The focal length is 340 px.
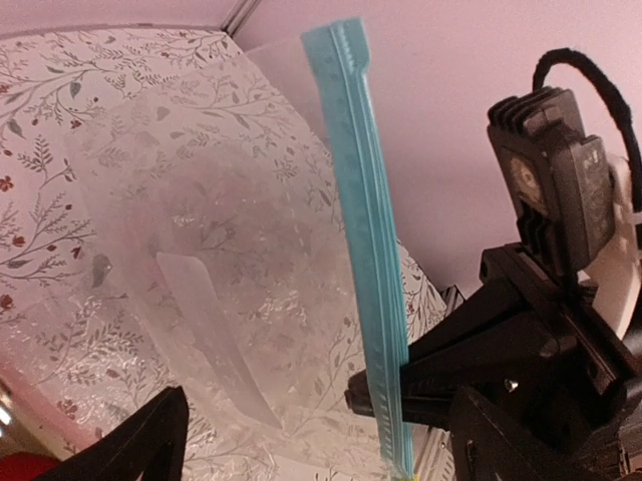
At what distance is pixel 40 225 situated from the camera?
0.744 ft

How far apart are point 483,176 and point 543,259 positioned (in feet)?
1.69

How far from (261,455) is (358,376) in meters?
0.20

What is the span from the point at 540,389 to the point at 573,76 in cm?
55.9

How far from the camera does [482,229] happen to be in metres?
0.59

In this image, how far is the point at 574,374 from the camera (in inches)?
3.79

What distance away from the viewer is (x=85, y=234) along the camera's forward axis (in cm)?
25.4

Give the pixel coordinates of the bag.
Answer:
(202, 251)

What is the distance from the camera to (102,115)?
0.32 metres

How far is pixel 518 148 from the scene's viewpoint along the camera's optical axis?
8.4 cm

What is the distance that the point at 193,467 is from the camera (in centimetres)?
21.6

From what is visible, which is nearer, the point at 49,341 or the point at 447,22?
the point at 49,341

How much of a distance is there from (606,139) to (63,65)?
0.82m

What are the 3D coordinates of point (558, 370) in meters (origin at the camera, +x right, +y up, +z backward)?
(0.086, -0.048, -0.095)

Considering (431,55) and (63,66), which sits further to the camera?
(431,55)

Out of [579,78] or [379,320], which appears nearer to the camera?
[379,320]

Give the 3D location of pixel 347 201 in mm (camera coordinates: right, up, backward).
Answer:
(8, 10, -96)

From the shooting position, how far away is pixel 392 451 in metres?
0.14
